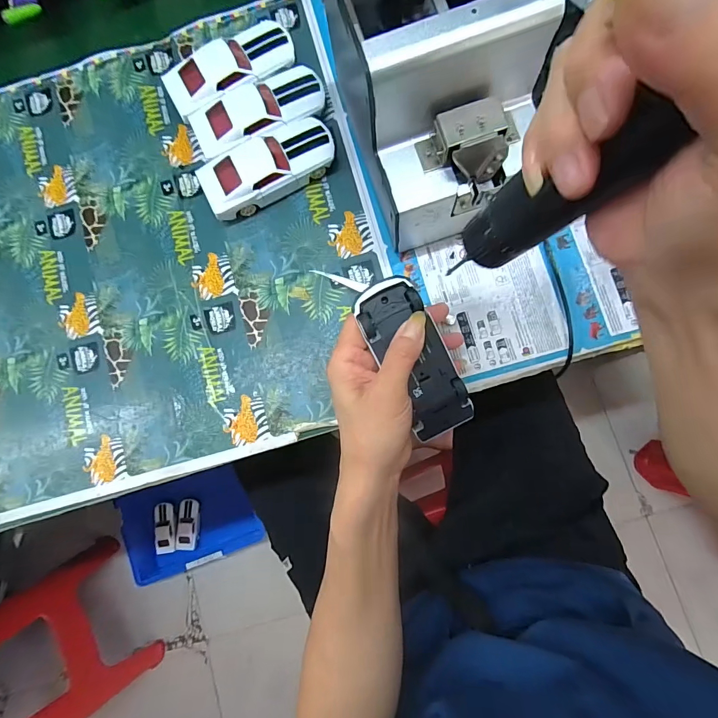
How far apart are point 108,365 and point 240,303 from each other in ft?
0.472

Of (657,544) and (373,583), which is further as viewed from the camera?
(657,544)

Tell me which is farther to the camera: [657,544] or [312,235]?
[657,544]

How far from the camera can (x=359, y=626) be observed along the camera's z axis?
0.296 meters

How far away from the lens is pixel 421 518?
1.770ft

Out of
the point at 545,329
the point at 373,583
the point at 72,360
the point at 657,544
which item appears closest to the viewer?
the point at 373,583

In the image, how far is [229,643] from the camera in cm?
107.1

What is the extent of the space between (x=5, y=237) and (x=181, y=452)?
0.975ft

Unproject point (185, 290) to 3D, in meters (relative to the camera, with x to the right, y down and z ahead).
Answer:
(-0.171, -0.068, 0.376)

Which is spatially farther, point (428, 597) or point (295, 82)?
point (428, 597)

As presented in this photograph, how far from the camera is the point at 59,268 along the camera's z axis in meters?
0.392

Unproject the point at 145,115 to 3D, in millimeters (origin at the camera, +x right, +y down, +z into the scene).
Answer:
(-222, -254, 399)

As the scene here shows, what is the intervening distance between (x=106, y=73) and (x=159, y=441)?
395 mm

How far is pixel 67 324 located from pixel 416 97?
381mm

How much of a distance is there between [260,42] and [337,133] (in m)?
0.111

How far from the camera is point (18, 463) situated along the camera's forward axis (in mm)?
376

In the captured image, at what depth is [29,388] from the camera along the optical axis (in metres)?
0.379

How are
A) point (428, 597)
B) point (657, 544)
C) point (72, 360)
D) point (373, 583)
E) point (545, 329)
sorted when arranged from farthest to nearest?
point (657, 544), point (428, 597), point (72, 360), point (545, 329), point (373, 583)

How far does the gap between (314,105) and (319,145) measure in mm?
44

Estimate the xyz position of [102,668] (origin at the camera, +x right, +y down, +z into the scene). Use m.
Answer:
(-0.619, 0.746, 0.923)

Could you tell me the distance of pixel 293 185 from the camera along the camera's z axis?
36.7 centimetres

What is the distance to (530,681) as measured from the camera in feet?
0.947

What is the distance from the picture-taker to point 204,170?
357 mm
